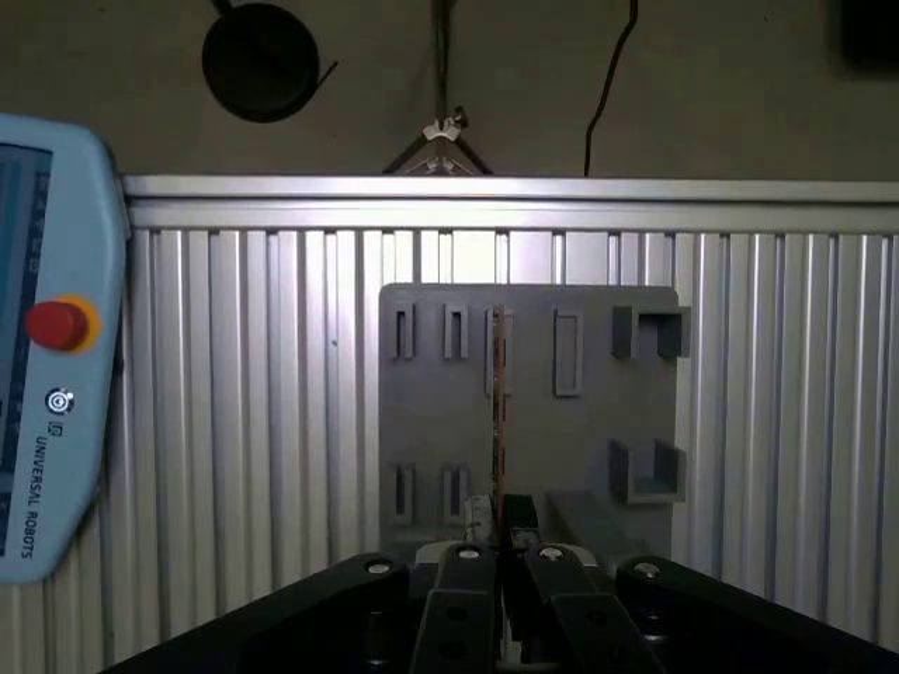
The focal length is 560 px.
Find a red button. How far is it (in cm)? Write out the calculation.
Position in the image: (54, 323)
Endpoints: (56, 302), (56, 350)
Size in pixels = 350 - 302 = 48 px
Real size: about 2.8 cm
Depth = focal length * real size / size in pixels = 560 * 2.8 / 48 = 32.7 cm
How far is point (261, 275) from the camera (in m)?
0.38
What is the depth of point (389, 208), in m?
0.38
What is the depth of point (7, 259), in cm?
34.2
